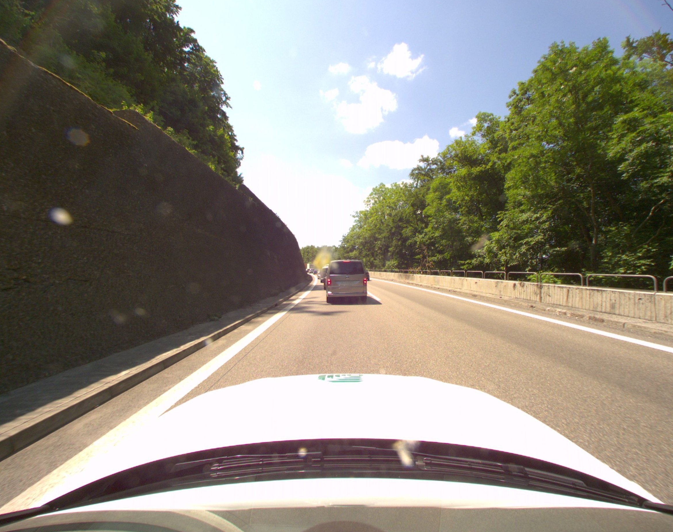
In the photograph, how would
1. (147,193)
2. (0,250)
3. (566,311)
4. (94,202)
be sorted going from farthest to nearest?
(566,311)
(147,193)
(94,202)
(0,250)

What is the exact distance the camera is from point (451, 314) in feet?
30.0

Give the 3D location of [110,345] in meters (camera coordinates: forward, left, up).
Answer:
(4.60, 3.72, -1.29)

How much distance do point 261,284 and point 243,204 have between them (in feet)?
15.2

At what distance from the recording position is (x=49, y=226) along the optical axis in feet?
13.8

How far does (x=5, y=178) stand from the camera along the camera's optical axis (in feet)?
12.5

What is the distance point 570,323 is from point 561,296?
279 centimetres

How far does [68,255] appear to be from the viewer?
171 inches

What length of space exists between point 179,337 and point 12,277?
2.64 metres

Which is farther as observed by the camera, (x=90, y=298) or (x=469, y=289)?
(x=469, y=289)

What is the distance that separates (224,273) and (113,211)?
176 inches

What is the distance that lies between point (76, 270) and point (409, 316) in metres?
7.96

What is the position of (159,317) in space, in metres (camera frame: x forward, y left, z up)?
(5.95, 3.77, -1.07)

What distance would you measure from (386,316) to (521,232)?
1619cm

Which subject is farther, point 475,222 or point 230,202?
point 475,222

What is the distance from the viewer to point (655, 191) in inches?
504

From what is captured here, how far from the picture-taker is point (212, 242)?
9.64m

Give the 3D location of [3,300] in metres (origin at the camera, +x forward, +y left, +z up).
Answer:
(3.38, 4.02, -0.41)

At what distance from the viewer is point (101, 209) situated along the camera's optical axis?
17.3 feet

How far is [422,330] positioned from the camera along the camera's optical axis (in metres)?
6.78

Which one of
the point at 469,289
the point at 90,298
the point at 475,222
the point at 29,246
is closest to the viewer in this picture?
the point at 29,246

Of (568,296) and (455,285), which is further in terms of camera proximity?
(455,285)

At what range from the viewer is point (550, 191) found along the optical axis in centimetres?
1571
